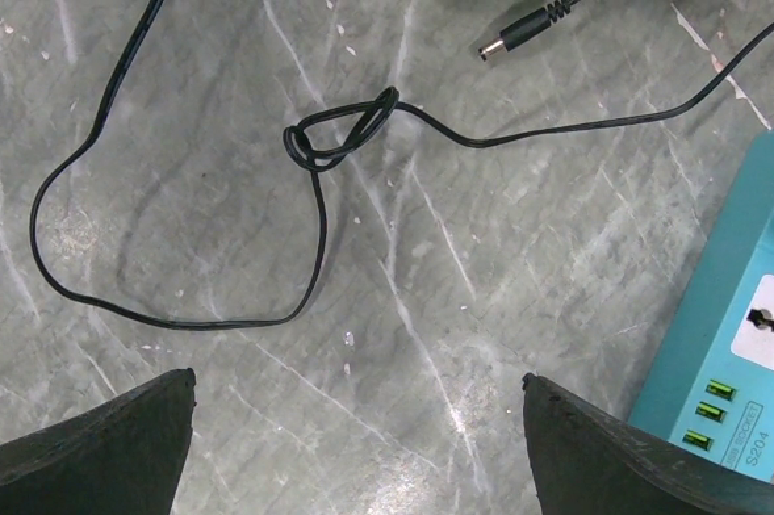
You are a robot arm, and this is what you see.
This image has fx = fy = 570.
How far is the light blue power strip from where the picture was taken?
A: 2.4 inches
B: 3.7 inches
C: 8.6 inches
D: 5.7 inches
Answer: C
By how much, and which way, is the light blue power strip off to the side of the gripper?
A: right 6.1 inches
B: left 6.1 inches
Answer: A
